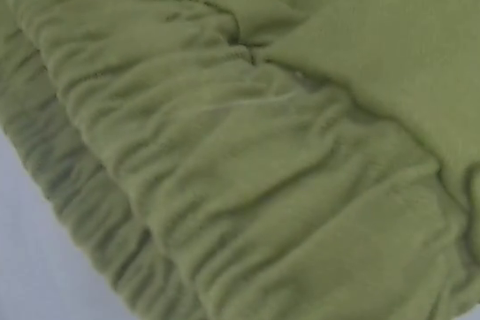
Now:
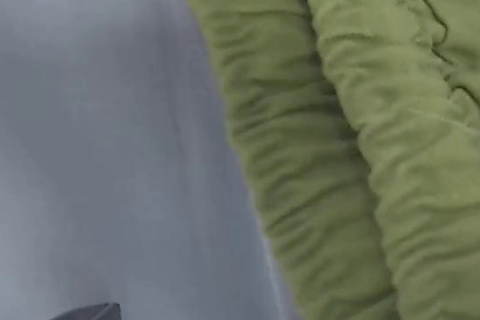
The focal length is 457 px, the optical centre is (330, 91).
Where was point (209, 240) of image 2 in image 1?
[12, 304]
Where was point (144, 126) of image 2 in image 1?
out of view
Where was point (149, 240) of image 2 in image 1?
out of view
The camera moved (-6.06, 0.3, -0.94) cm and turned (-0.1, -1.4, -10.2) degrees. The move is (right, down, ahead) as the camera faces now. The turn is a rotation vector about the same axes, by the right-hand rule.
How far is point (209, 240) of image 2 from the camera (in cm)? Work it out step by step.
In image 1: (12, 304)
Lens distortion: too large to triangulate
Estimated depth ≈ 11.2 cm
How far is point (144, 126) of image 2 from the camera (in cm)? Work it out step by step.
In image 1: out of view, so can't triangulate
Estimated depth ≈ 11.1 cm
